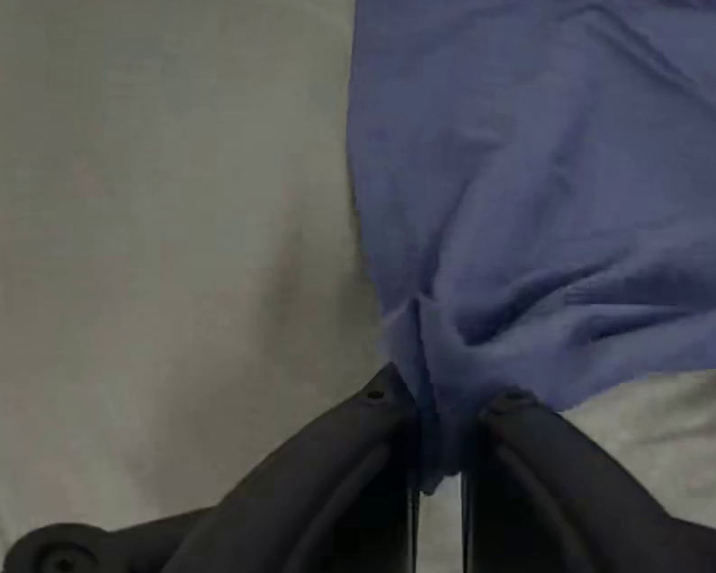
<question>Give me the range from the camera to the spot at (115, 434). Use m. Number only.</question>
<answer>0.204</answer>
<question>What's the camera depth reading for the spot at (610, 244)? Use m. Number only.</question>
<answer>0.227</answer>
<question>Calculate the distance from the spot at (661, 180) to the spot at (115, 434). Use m. Number only.</question>
<answer>0.302</answer>
<question>The spot at (390, 147) closer than 0.69 m to the lens? (yes/no)</question>
<answer>yes</answer>
